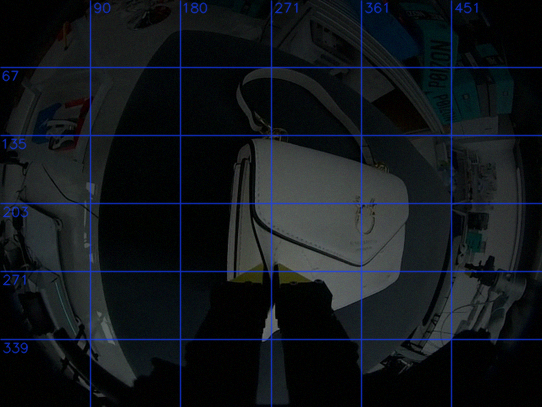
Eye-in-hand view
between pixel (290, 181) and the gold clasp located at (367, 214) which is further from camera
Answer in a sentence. It's the gold clasp located at (367, 214).
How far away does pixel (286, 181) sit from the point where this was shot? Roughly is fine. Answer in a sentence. It's 108 mm away.
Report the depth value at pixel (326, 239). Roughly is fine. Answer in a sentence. That's 117 mm.
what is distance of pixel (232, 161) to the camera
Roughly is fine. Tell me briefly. Roughly 149 mm.
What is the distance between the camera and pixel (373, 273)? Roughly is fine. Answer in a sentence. Its depth is about 170 mm.
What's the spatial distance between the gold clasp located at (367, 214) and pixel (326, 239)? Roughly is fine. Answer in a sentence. I'd say 51 mm.
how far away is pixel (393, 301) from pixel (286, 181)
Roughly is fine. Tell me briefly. Straight line: 390 mm.
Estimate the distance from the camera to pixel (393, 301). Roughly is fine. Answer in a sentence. Pixel (393, 301) sits about 282 mm away.
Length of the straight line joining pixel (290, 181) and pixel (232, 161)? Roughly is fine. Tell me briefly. Roughly 64 mm in a straight line.
